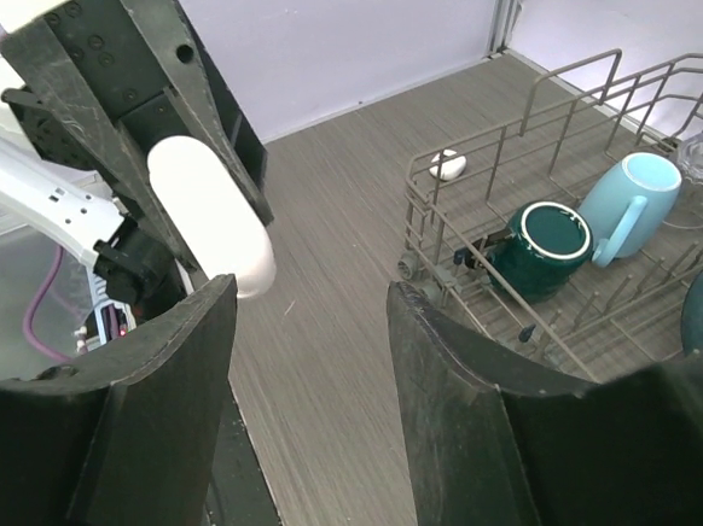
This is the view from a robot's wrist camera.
The horizontal offset in the image from the tool tip to the dark green mug is 228 millimeters right.
The axial distance from the jaws to the dark green mug is 214 millimeters.
